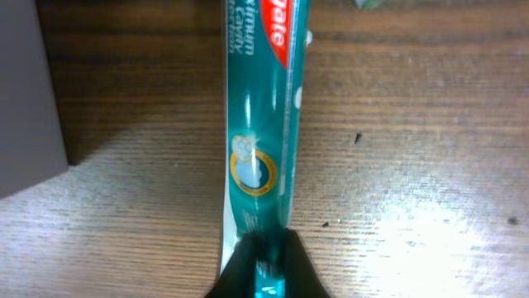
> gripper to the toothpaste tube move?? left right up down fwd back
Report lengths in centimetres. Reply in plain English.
You'd move 0.1 cm right, 7.2 cm up and 0.1 cm forward.
